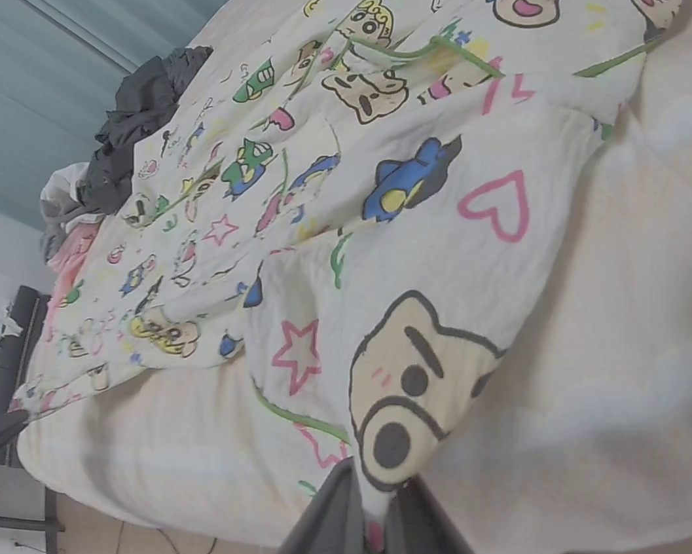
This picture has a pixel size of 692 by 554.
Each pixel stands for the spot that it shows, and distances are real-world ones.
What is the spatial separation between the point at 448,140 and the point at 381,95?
82mm

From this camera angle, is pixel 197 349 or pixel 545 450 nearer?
pixel 545 450

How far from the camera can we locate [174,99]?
0.624 meters

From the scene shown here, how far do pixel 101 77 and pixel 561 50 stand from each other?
199.1 centimetres

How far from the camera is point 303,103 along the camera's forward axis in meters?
0.194

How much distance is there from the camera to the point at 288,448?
0.138 m

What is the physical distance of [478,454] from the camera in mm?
94

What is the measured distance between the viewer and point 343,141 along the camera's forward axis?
7.13 inches

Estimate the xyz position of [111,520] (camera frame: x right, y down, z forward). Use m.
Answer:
(-0.962, 0.974, 1.021)

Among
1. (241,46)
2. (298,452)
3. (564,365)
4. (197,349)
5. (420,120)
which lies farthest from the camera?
(241,46)

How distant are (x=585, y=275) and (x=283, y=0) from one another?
1.942 feet

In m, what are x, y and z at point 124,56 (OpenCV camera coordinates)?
(-1.062, -1.041, 1.274)

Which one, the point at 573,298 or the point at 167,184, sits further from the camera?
the point at 167,184

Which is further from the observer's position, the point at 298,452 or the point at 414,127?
the point at 298,452

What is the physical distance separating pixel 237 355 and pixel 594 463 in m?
0.160

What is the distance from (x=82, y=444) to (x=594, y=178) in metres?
0.509

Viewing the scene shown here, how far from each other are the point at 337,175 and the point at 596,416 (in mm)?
120

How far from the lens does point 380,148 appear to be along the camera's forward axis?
0.117m

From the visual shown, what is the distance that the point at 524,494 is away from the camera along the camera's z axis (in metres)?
0.086

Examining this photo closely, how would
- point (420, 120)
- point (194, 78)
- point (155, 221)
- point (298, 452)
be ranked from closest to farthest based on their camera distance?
point (420, 120), point (298, 452), point (155, 221), point (194, 78)

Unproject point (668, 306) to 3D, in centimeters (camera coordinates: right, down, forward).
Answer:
(8.5, 0.7, 6.7)

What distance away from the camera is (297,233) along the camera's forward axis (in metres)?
0.135

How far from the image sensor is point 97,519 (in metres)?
1.109
